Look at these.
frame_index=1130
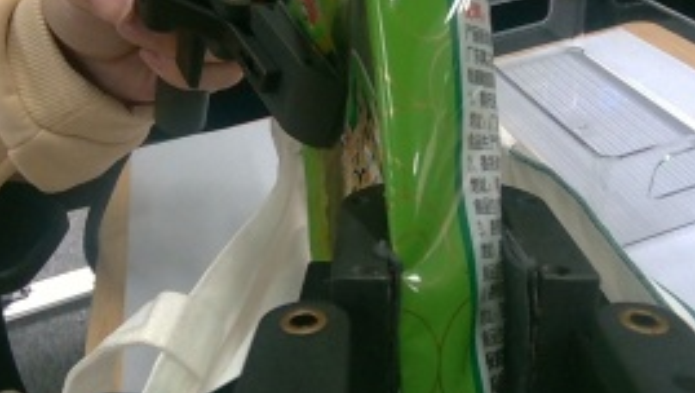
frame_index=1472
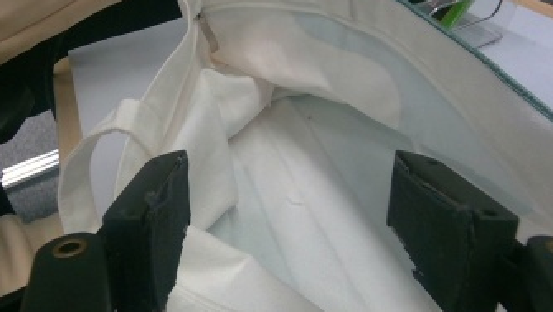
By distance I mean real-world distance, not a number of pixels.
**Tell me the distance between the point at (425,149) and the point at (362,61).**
0.071 metres

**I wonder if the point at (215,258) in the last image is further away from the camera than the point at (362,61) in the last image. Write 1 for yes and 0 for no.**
0

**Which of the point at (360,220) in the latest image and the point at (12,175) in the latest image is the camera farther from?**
the point at (12,175) in the latest image

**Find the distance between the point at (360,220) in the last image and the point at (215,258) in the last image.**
0.118 metres

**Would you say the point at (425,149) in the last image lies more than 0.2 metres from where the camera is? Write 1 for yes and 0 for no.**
1

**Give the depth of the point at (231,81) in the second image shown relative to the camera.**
0.285 metres

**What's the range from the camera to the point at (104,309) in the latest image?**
0.051 metres

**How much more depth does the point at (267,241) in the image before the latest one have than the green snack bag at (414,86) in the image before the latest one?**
0.180 metres

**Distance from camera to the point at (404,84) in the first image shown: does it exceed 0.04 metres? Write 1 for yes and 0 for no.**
1

